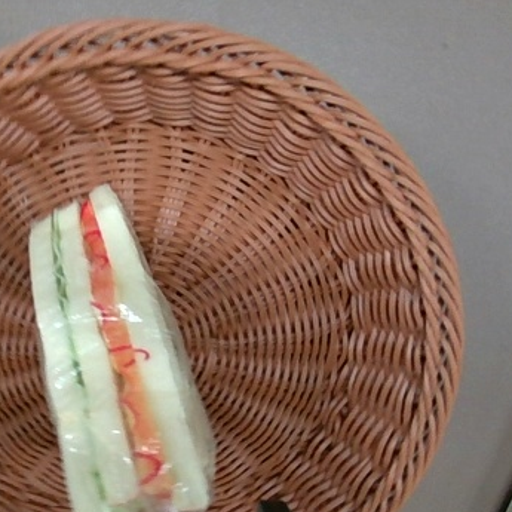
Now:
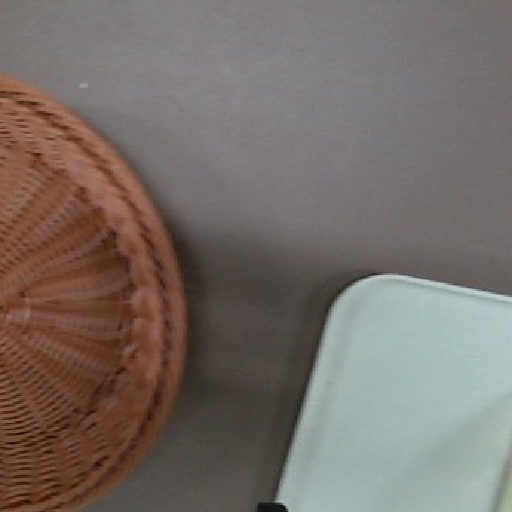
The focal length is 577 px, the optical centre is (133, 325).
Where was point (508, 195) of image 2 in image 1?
out of view
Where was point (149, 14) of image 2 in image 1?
out of view
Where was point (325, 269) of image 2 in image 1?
out of view
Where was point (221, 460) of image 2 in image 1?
out of view
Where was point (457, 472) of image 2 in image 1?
out of view
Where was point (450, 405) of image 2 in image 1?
out of view
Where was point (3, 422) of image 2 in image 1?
hidden
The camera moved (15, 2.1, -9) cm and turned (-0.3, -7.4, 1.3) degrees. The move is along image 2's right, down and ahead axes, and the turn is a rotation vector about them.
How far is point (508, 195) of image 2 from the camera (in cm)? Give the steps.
In image 1: out of view, so can't triangulate
Estimated depth ≈ 32.8 cm
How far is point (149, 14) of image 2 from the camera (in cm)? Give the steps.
In image 1: out of view, so can't triangulate
Estimated depth ≈ 33.4 cm
